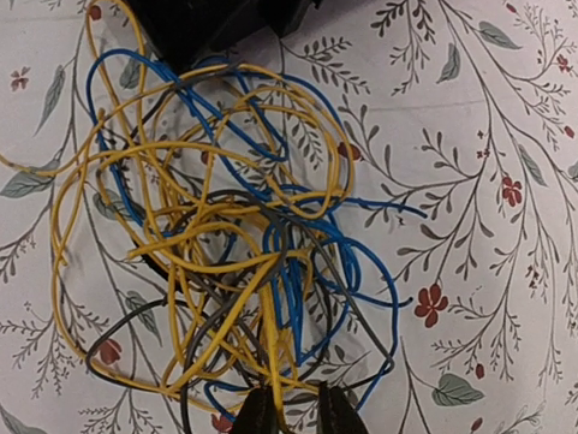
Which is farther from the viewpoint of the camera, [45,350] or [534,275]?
[534,275]

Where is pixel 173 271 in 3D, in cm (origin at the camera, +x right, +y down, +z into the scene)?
(-4.4, 2.1, 15.0)

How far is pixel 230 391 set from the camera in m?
0.16

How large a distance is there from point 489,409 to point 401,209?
0.393 feet

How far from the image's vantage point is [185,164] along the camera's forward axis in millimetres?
160

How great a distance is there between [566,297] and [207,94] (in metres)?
0.22

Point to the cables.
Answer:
(270, 256)

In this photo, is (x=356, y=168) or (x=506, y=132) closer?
(x=356, y=168)

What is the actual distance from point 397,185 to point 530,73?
0.12 metres

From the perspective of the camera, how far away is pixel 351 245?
6.74 inches

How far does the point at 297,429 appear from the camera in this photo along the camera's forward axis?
7.5 cm

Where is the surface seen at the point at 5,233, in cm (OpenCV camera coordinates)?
(-11.7, 0.9, 14.1)

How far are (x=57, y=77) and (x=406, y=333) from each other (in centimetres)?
19.1

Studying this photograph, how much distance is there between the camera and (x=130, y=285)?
15.2 centimetres

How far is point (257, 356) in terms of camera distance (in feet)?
0.51

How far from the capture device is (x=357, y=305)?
0.562ft

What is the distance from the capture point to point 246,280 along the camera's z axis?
0.16 m

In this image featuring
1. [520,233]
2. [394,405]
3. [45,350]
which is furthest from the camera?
[520,233]
